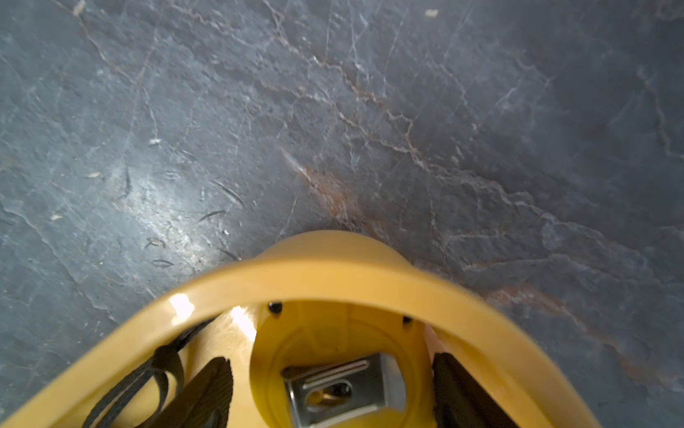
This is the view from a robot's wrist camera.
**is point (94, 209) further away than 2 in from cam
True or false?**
True

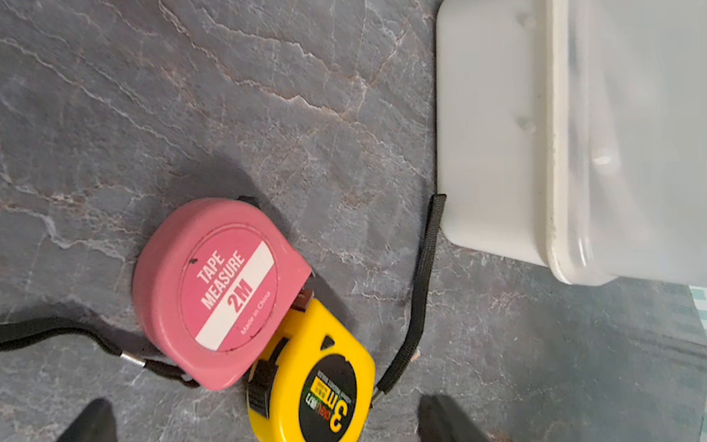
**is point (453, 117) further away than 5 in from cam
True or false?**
True

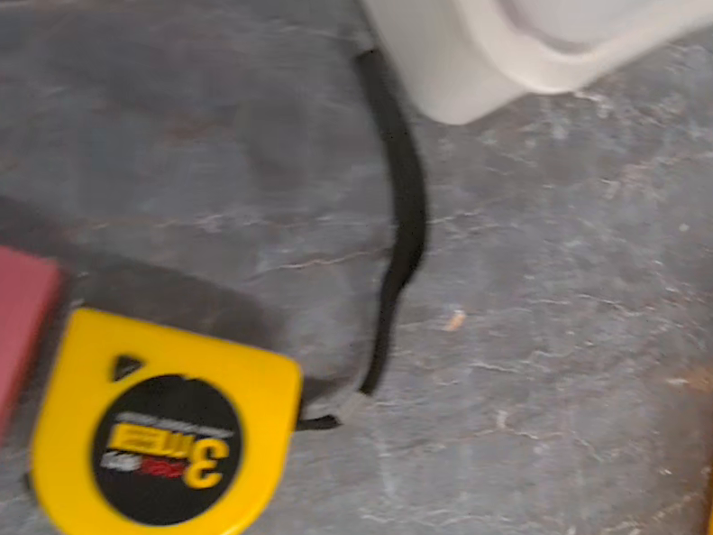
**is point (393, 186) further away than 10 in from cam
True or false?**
False

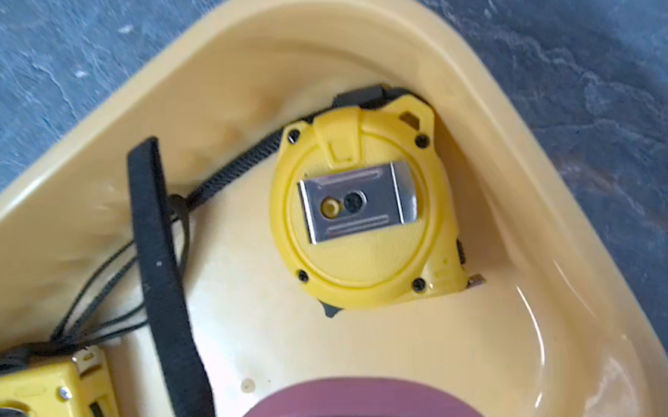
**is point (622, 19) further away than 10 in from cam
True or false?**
False

